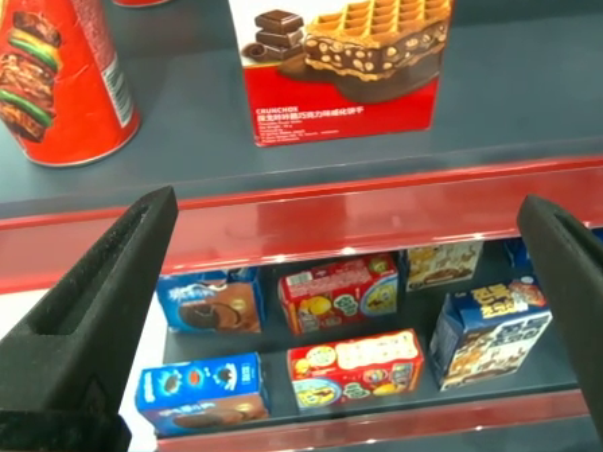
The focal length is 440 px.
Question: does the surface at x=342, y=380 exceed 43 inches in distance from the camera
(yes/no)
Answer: No

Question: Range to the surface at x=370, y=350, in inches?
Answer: 18.4

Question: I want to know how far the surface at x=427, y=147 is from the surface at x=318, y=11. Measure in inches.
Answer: 3.3

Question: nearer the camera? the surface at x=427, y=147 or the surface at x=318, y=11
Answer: surface at x=318, y=11

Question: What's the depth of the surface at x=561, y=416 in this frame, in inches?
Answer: 20.2

